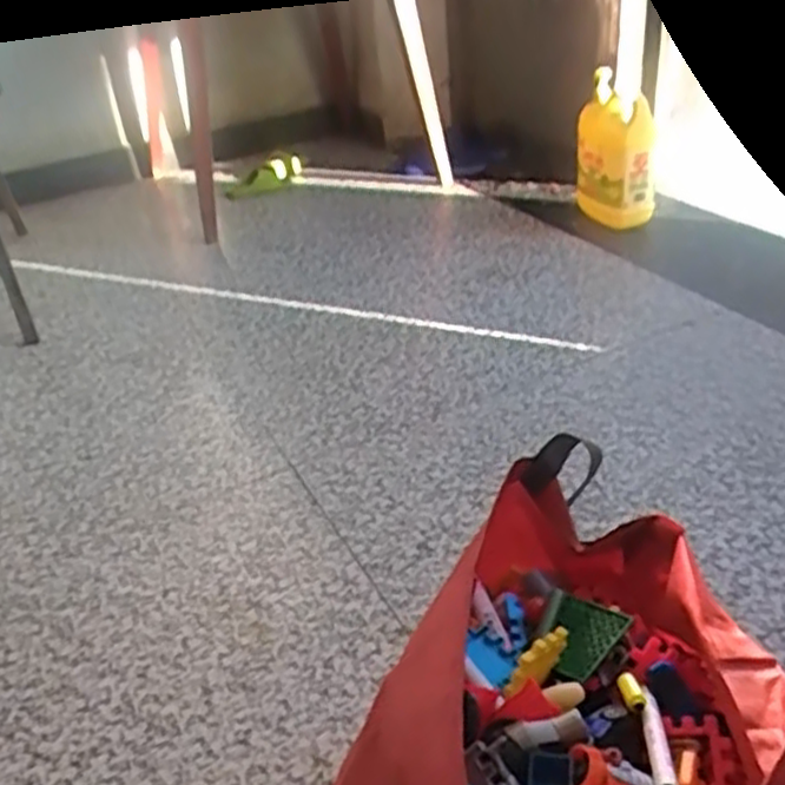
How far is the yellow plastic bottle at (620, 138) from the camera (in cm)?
169.3
